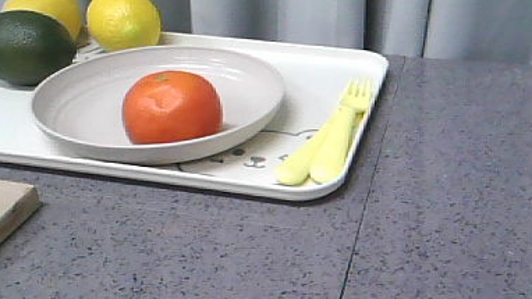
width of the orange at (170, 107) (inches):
2.7
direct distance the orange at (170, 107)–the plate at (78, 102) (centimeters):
15.5
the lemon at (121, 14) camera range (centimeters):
64.1
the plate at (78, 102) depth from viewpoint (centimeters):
58.7
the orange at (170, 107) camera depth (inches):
18.6
